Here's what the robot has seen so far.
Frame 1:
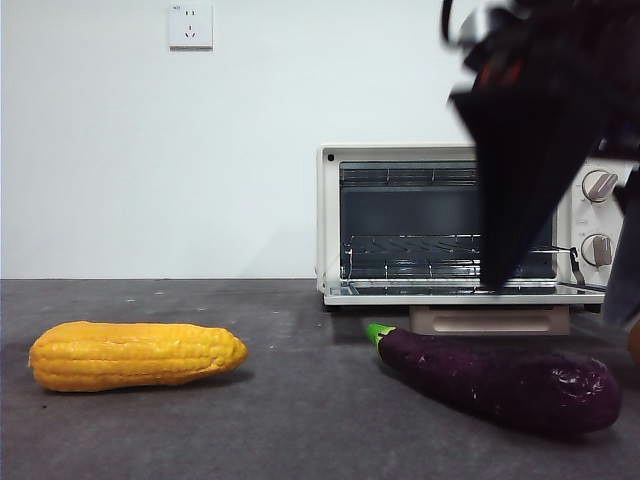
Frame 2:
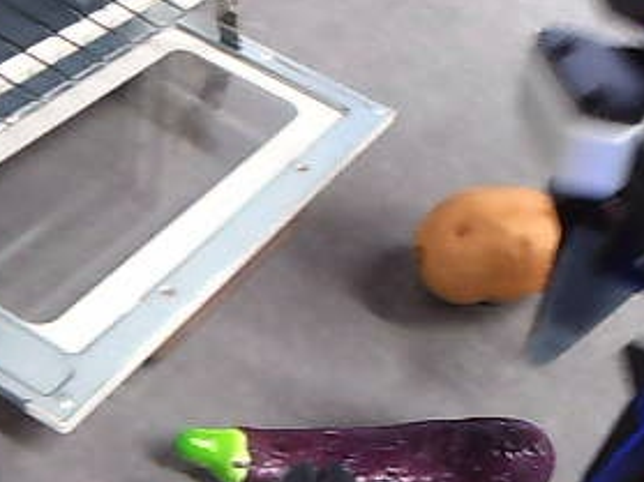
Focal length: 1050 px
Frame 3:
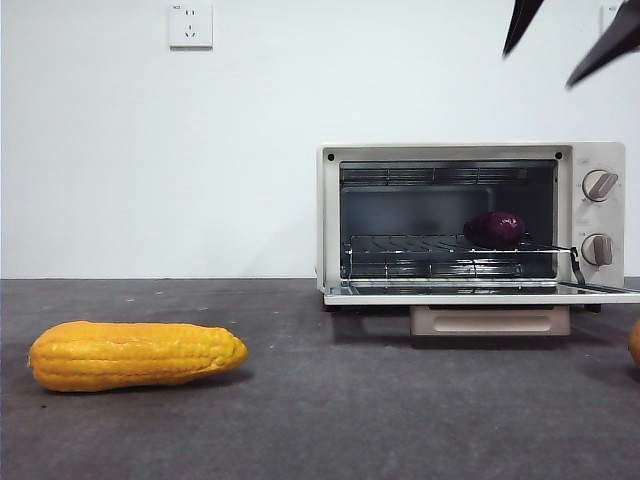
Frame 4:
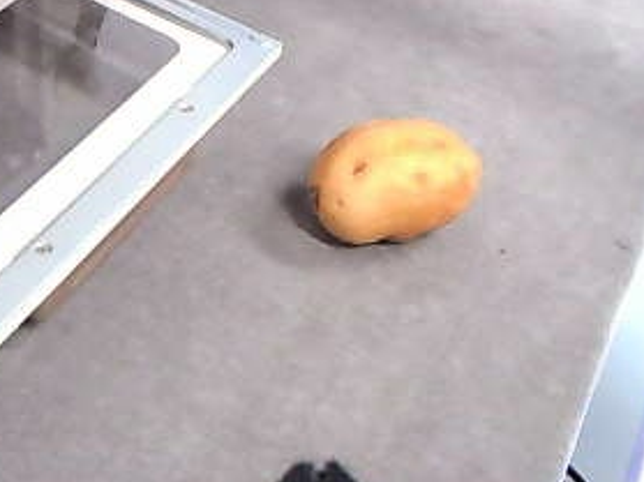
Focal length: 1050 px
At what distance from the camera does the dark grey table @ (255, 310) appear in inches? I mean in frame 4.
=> Approx. 19.9 inches.
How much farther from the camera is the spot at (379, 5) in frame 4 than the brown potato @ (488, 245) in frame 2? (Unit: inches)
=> 7.1 inches.
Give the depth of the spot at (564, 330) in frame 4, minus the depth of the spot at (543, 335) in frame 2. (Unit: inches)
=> 4.0 inches.
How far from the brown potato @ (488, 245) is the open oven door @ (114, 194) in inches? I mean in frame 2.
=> Approx. 8.0 inches.
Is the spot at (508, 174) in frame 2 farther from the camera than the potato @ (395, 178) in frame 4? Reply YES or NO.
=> YES.
